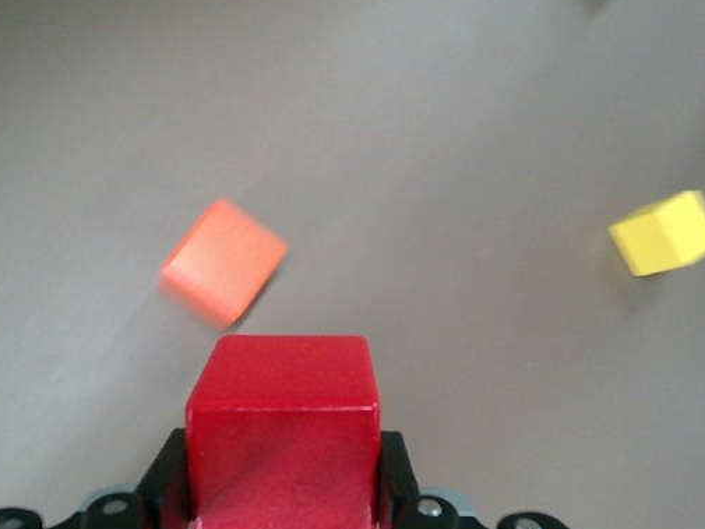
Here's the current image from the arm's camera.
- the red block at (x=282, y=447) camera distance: 140 mm.
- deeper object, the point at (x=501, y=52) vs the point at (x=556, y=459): The point at (x=501, y=52).
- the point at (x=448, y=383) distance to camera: 382 mm.
